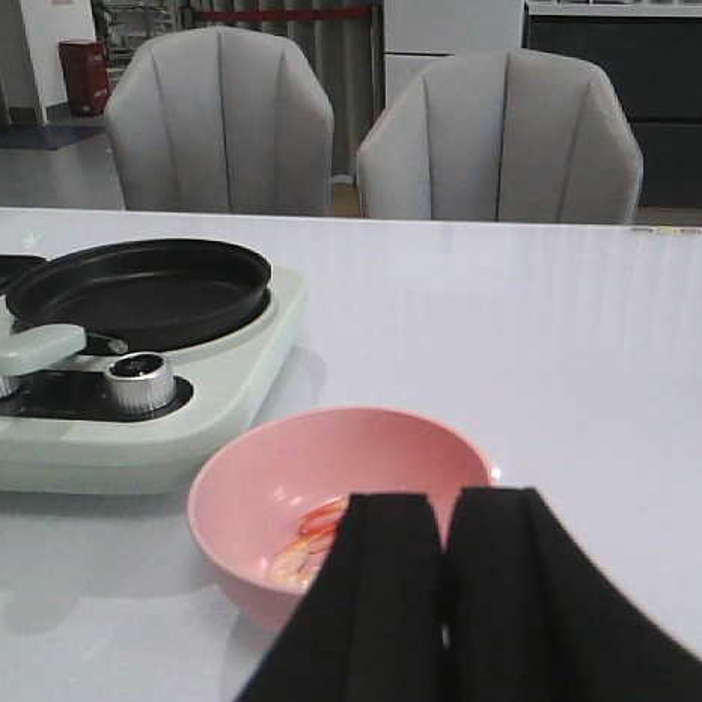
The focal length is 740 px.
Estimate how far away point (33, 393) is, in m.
0.39
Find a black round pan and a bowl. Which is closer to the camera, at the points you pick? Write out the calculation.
Black round pan: pixel (161, 294), depth ≈ 53.2 cm
Bowl: pixel (302, 460), depth ≈ 37.7 cm
Compare the depths: 37.7 < 53.2
Answer: bowl
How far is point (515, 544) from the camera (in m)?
0.10
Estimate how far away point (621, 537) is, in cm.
38.9
